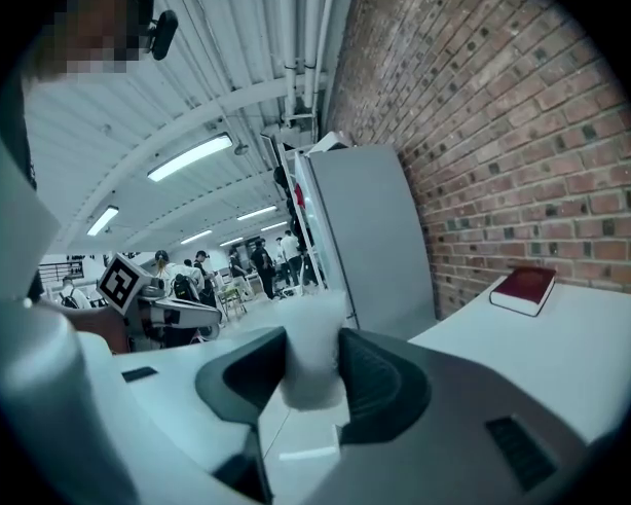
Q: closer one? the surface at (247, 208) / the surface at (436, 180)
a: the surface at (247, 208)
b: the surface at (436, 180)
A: b
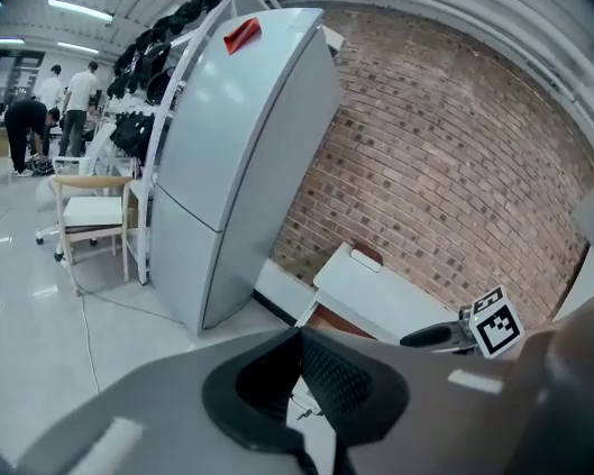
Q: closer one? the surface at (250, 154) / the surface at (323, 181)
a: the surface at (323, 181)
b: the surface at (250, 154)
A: b
